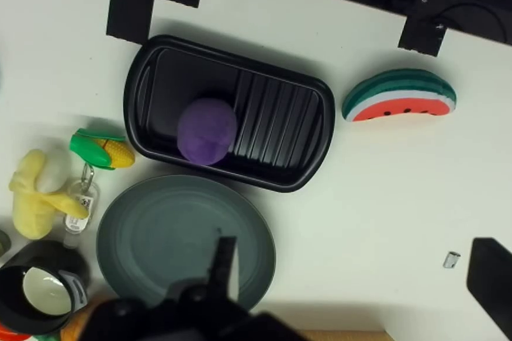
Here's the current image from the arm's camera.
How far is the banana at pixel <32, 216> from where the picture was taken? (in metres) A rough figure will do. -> Roughly 0.54 metres
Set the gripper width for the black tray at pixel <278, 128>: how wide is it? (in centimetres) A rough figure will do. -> Roughly 15 centimetres
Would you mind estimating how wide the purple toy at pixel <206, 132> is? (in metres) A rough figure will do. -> Roughly 0.07 metres
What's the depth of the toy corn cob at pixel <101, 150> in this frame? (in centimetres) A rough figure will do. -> Roughly 53 centimetres
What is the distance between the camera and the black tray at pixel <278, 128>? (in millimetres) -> Roughly 546 millimetres
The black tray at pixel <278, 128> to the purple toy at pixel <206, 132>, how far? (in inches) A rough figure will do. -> Roughly 4 inches
